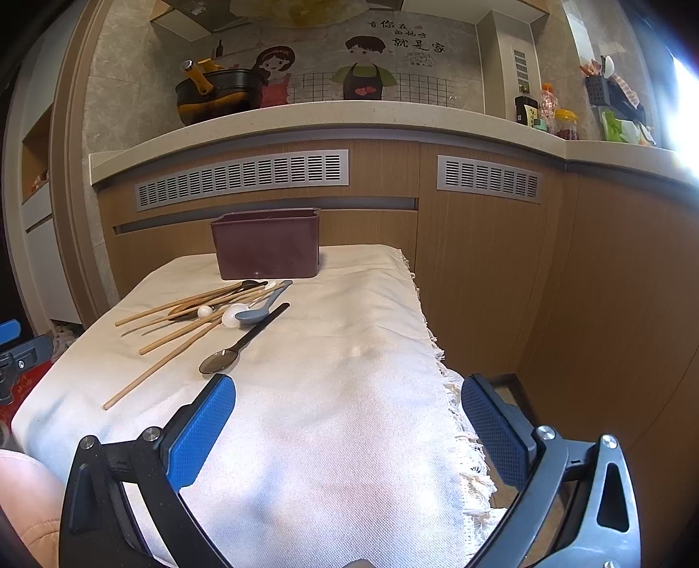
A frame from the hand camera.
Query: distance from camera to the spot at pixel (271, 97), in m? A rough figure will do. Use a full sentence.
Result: From the viewpoint of this photo, the spot at pixel (271, 97) is 0.88 metres away.
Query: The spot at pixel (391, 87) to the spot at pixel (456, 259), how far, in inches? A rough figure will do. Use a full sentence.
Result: The spot at pixel (391, 87) and the spot at pixel (456, 259) sit about 32 inches from each other.
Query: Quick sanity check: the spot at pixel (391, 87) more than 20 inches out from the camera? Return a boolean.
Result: true
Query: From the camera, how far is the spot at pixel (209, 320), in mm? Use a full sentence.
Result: Seen from the camera, the spot at pixel (209, 320) lies at a depth of 324 millimetres.
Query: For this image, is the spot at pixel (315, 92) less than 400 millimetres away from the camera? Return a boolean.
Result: false
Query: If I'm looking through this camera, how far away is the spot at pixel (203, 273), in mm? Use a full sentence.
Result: In this image, the depth of the spot at pixel (203, 273) is roughly 482 millimetres.
